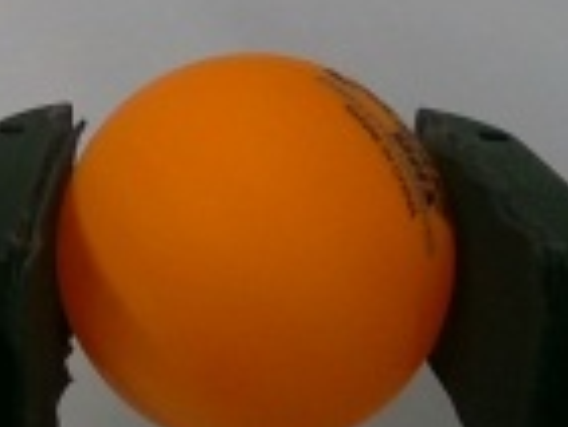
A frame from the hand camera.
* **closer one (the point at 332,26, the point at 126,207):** the point at 126,207
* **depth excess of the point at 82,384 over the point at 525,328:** 0.07m
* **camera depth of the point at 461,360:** 0.09m
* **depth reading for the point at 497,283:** 0.08m
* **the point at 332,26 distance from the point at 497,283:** 0.11m
